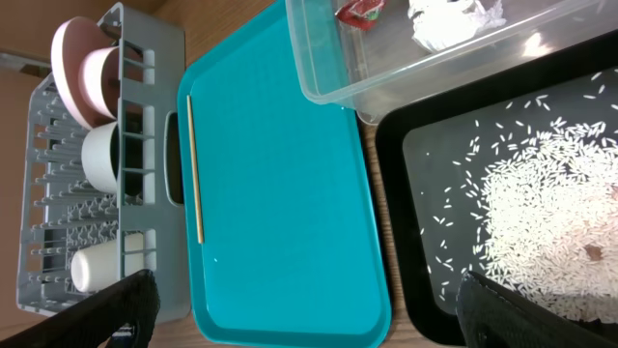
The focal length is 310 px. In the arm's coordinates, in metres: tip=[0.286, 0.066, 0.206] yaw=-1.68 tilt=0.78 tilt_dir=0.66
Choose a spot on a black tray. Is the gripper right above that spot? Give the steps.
Black tray: pixel (586, 58)
Going straight down, the gripper lands at: (448, 235)
Offset right in the image ≈ 0.094 m
Offset up in the image ≈ 0.121 m
Image right, in the arm's axes = (cos(yaw), sin(yaw)) = (cos(-1.68), sin(-1.68)) = (-0.109, -0.994)
Image up, in the arm's axes = (-sin(yaw), cos(yaw)) = (0.994, -0.109)
Move = offset right × image right + offset up × image up = 0.094 × (-0.109, -0.994) + 0.121 × (0.994, -0.109) = (0.110, -0.107) m
Goal = tip + move = (0.286, 0.066) + (0.110, -0.107) = (0.396, -0.041) m
Distance to move = √(0.110² + (-0.107)²) = 0.153 m
Lined up (within 0.02 m)? 0.153 ≥ 0.02, so no
